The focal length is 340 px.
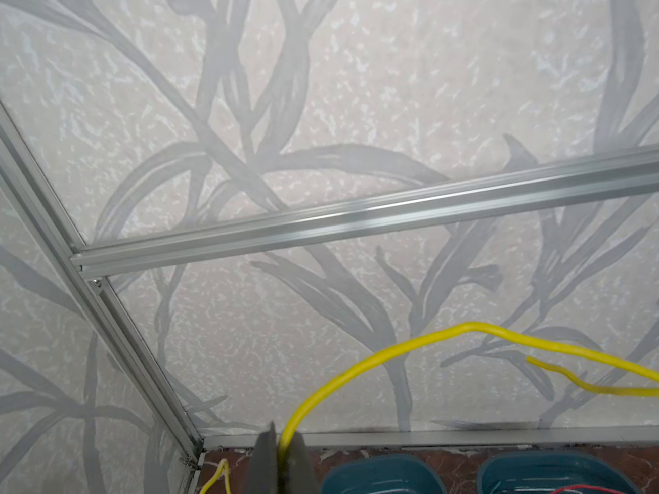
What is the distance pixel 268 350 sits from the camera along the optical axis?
506mm

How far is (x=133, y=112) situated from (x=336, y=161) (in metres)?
0.217

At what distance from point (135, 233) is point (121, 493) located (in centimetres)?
36.0

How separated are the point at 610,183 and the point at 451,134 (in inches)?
5.46

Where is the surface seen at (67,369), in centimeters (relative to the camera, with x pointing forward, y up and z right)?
(38.9, -14.7, -33.7)

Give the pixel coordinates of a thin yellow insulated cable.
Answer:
(477, 326)

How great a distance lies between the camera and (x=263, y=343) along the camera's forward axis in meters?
0.498

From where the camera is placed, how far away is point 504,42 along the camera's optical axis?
319mm

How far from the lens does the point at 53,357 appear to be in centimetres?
37.4

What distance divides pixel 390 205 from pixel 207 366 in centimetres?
38.0

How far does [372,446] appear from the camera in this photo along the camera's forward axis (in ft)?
1.867

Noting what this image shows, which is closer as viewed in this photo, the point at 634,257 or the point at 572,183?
the point at 572,183

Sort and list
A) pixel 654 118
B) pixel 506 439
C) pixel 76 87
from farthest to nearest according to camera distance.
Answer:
pixel 506 439
pixel 654 118
pixel 76 87

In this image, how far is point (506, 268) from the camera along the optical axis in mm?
434

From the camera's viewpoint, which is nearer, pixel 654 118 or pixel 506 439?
pixel 654 118

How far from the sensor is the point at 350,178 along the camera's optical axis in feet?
1.230

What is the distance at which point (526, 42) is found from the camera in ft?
1.047

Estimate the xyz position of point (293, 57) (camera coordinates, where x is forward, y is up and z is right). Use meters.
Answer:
(0.317, 0.162, -0.036)
